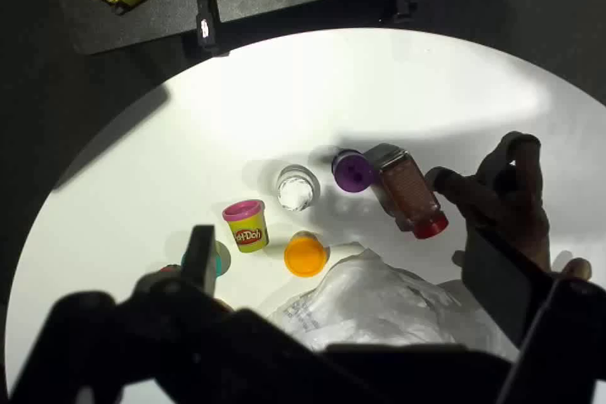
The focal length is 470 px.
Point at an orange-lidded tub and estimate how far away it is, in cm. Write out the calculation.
Position in the image: (306, 255)
Edges: (289, 240), (320, 270)
Size in the image = √((320 - 289)² + (270 - 240)²) = 43 px
Actual size ≈ 5.2 cm
Distance = focal length · actual size / size in the image = 470 · 5.2 / 43 = 56.8 cm
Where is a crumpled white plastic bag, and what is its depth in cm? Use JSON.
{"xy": [379, 302], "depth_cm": 60.5}
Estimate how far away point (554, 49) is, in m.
1.24
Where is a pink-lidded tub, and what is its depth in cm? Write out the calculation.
Position in the image: (247, 227)
Edges: (241, 201), (249, 252)
Size in the image = √((249 - 241)² + (252 - 201)²) = 52 px
Actual size ≈ 6.6 cm
Distance = focal length · actual size / size in the image = 470 · 6.6 / 52 = 59.7 cm
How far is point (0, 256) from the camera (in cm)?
163.0
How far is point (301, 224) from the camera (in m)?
0.61
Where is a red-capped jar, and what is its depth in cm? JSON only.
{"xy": [406, 190], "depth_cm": 54.6}
